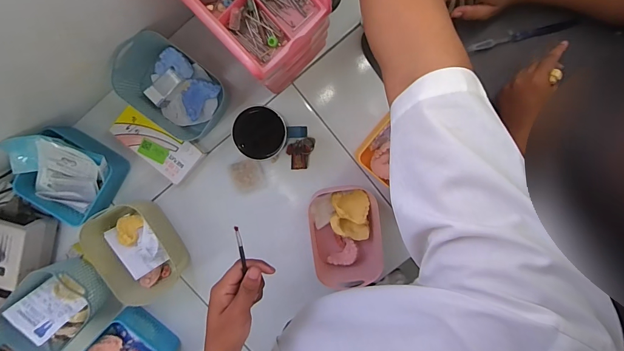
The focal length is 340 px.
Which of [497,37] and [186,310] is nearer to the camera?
[497,37]

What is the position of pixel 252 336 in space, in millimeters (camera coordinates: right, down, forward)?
(-119, 319, 672)

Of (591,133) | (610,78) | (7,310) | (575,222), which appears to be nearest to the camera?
(7,310)

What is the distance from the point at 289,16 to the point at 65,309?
1.999 ft

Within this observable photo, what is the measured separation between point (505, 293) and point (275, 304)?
19.75 inches

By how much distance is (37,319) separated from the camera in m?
0.564

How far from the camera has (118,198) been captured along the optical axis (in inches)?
25.51

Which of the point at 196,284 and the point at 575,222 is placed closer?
the point at 196,284

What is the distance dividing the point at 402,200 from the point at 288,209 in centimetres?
35.4

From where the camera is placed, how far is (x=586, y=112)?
2.418ft

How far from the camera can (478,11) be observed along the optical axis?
0.512 metres

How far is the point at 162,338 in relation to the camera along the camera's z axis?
0.653m

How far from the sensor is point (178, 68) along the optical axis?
0.586 metres

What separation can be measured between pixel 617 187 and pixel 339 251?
62.4 cm

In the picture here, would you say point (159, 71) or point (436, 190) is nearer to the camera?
point (436, 190)

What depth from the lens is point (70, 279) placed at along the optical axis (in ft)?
1.837

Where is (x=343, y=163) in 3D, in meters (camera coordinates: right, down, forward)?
(0.058, -0.022, 0.630)

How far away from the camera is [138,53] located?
0.551m

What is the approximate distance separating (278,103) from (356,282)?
34.5 cm

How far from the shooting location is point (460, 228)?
9.86 inches

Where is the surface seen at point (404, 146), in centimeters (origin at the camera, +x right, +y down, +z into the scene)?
(8.5, -2.7, 31.2)

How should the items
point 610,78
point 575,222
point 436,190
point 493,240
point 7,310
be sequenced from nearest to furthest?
point 493,240 < point 436,190 < point 7,310 < point 610,78 < point 575,222

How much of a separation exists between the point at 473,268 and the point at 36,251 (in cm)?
69.8
